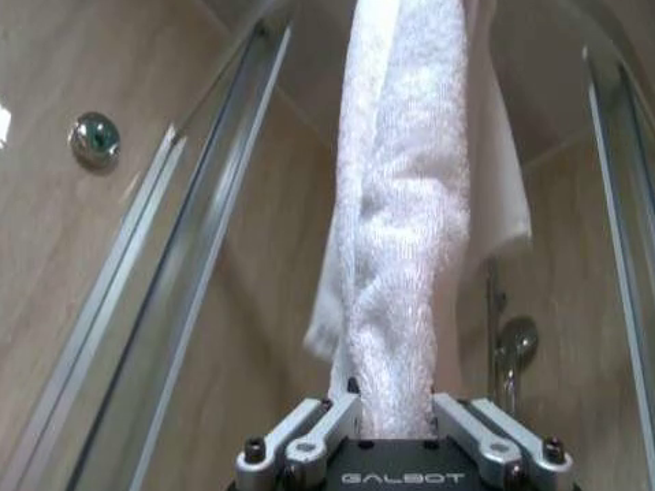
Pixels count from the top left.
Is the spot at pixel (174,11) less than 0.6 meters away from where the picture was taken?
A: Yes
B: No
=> B
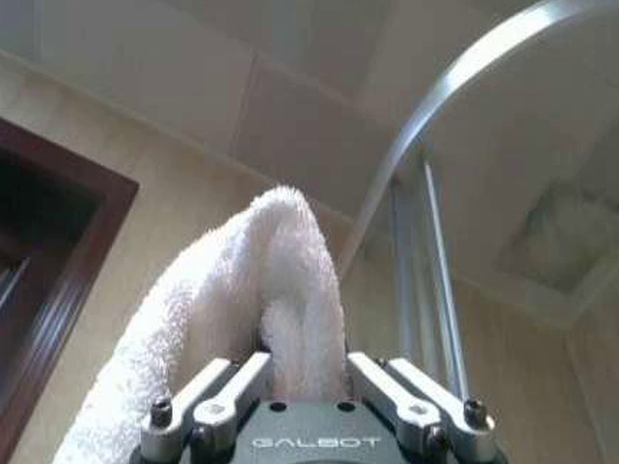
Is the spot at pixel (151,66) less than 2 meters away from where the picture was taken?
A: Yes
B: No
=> A
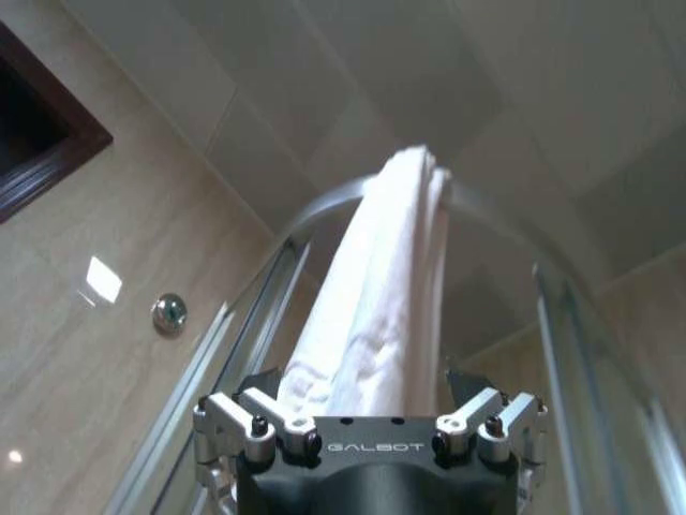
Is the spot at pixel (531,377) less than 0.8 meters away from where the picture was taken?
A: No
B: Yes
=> A
